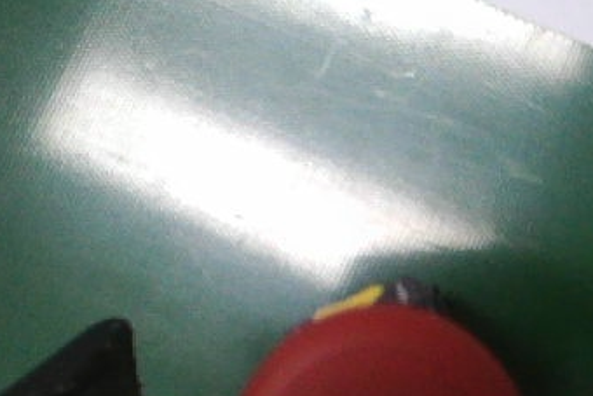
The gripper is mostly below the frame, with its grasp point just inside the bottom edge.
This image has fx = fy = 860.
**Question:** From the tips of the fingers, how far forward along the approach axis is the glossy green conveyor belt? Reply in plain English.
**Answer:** Along the gripper's pointing direction, the glossy green conveyor belt lies ahead of the fingertips by 79 mm.

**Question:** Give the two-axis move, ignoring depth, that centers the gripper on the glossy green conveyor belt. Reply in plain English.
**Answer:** Relative to where the gripper currently aims, the glossy green conveyor belt lies 60 mm to the left and 13 mm up.

